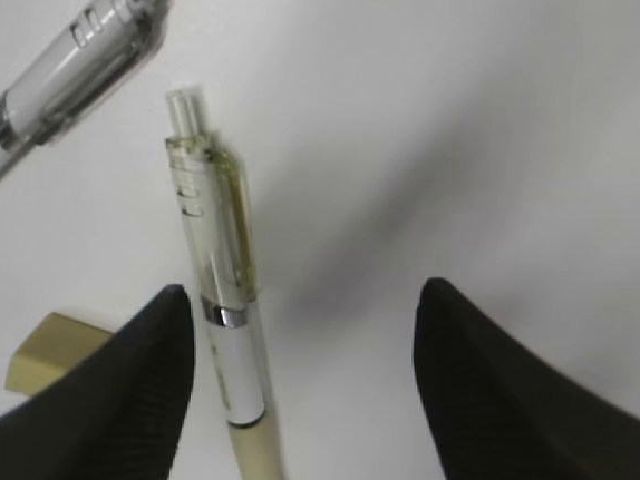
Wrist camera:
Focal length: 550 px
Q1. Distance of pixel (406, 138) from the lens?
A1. around 0.134 m

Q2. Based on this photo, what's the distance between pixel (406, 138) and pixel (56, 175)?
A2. around 0.090 m

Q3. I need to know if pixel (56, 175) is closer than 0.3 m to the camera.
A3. yes

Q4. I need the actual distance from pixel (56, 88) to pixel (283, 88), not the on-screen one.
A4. around 0.051 m

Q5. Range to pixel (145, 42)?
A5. around 0.125 m

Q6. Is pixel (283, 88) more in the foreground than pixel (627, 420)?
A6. no

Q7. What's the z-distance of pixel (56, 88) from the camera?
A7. around 0.122 m

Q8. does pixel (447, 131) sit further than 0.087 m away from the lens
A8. yes

